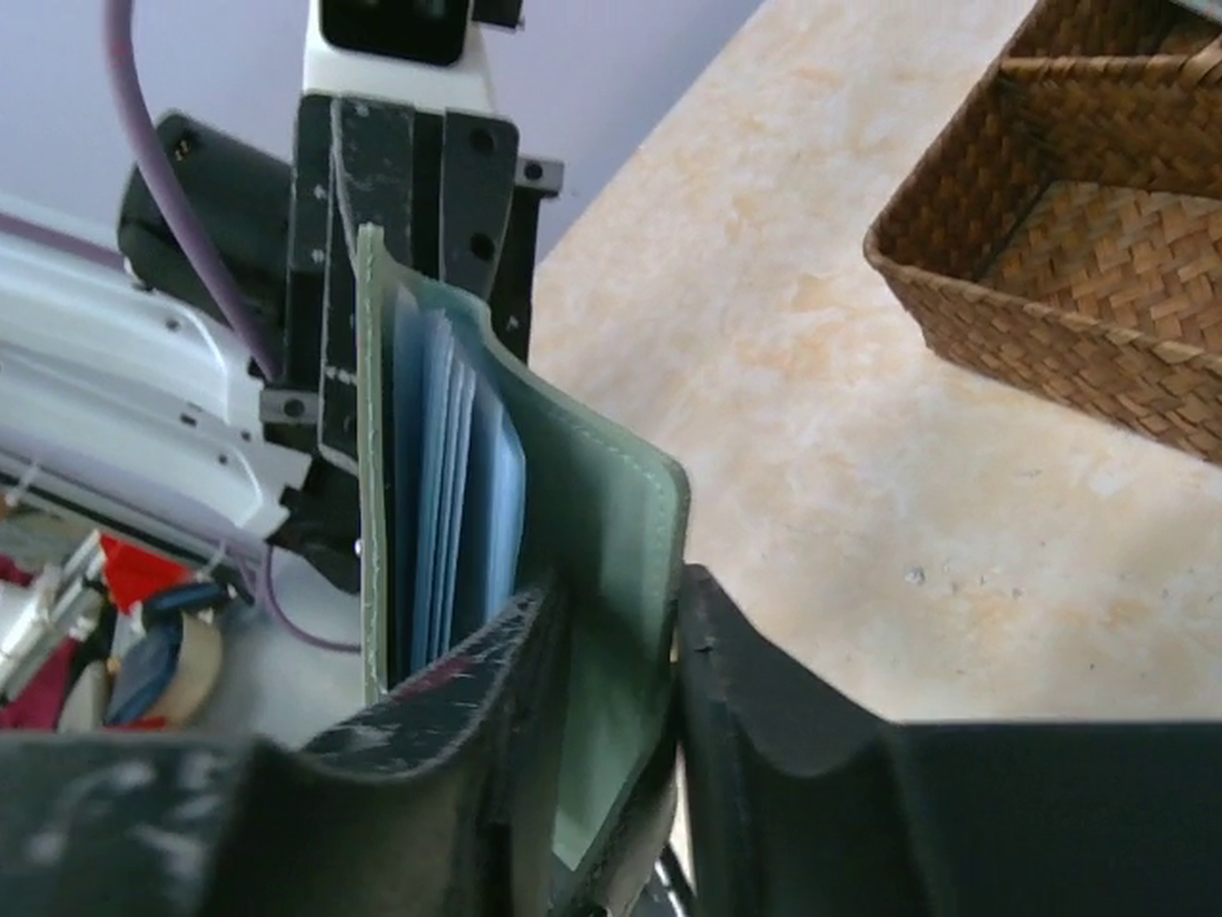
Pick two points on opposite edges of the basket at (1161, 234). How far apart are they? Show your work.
True size ~ 14.2 cm
Edge pixels: (1160, 58), (1160, 440)
Size in pixels = 440 - 58 = 382 px
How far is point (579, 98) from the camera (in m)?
0.730
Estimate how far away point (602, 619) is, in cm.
12.9
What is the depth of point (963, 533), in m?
0.354
